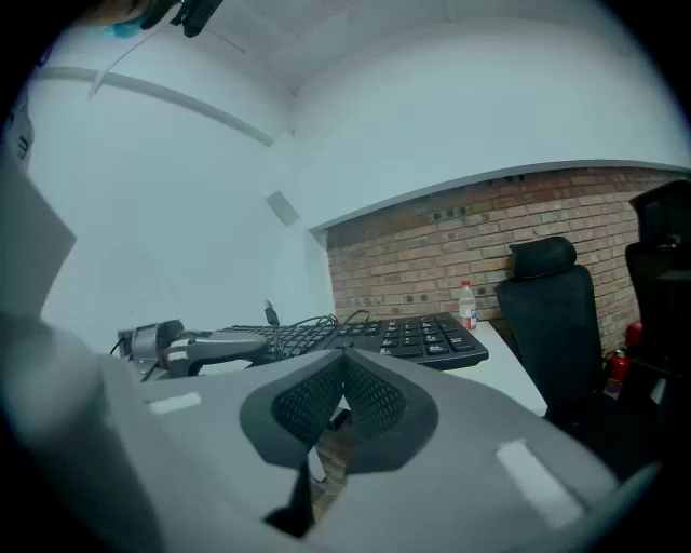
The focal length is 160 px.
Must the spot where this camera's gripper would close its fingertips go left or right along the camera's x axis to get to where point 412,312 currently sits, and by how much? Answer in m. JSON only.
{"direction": "right", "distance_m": 0.396}

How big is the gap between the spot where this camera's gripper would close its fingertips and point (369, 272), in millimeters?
958

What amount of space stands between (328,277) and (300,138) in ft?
4.000

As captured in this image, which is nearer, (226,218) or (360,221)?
(226,218)

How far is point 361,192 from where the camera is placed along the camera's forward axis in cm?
88.4

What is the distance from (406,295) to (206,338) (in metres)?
0.933

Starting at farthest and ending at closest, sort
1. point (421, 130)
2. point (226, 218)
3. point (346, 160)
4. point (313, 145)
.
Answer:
1. point (313, 145)
2. point (346, 160)
3. point (226, 218)
4. point (421, 130)

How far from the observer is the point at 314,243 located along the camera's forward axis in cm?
116.4

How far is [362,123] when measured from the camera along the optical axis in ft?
2.763

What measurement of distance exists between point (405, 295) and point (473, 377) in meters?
0.607

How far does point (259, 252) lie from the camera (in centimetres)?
95.2

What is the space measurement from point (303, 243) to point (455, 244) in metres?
0.924

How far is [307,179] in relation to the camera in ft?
3.559

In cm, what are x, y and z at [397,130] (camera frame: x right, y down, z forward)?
(29.5, -81.8, 73.1)

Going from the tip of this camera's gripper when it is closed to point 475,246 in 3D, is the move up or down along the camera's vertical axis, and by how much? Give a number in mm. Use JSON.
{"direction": "up", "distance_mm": 193}

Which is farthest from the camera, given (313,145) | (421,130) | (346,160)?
(313,145)

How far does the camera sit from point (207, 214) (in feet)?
2.371

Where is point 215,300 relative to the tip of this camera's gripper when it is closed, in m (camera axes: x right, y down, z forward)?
(-0.668, 0.087, 0.602)

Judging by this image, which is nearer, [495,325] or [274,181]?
[495,325]

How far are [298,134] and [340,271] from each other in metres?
1.293

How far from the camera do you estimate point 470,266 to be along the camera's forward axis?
733mm

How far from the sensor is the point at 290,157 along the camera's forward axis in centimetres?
120.2

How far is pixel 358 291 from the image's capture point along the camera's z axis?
42.98 inches

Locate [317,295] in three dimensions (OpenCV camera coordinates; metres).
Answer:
(-0.193, 0.150, 1.108)

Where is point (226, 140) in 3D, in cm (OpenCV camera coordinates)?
(-85.2, -94.5, 81.1)

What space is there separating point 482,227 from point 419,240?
1.146 ft

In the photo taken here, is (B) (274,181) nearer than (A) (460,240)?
No
